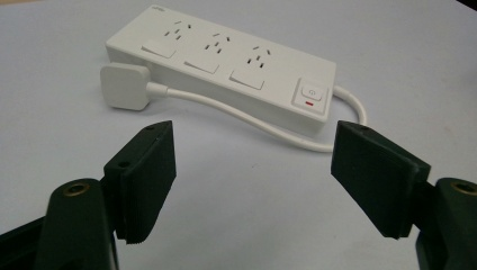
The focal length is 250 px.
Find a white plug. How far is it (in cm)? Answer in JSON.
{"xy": [123, 86], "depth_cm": 19.7}
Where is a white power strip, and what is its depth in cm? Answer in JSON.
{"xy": [225, 64], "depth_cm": 22.6}
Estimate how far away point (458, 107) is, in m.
0.27
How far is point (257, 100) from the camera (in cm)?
21.0
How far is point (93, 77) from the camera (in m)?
0.23
